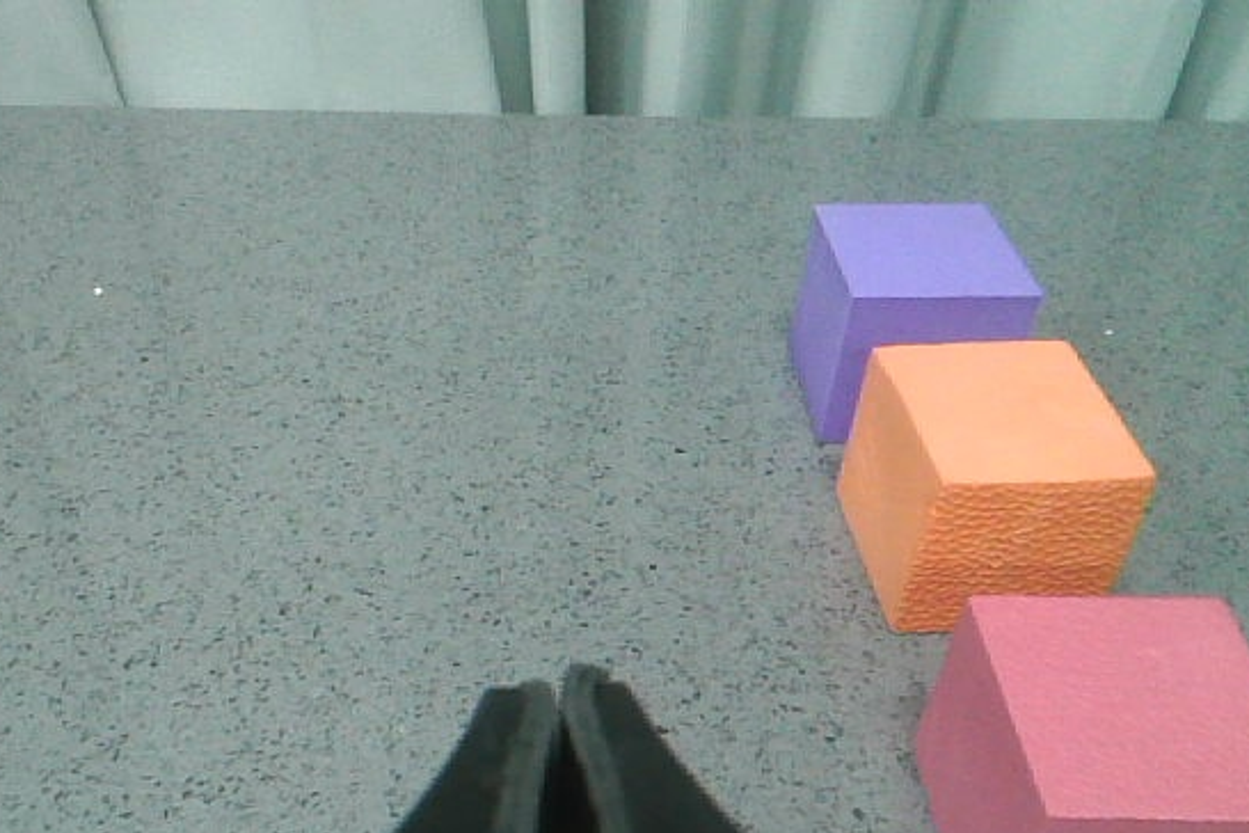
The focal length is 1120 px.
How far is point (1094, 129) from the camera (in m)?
0.587
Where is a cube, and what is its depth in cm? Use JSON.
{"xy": [996, 479], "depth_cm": 29.1}
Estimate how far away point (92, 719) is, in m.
0.305
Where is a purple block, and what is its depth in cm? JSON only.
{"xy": [895, 273], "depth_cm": 36.8}
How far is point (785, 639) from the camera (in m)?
0.328
